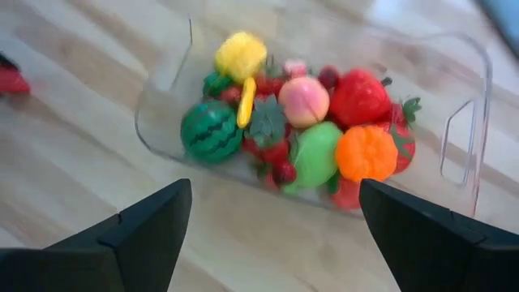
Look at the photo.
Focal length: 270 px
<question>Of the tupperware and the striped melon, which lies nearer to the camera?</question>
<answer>striped melon</answer>
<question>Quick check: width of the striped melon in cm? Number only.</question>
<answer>5.2</answer>
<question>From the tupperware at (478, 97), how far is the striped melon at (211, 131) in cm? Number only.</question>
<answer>32.6</answer>
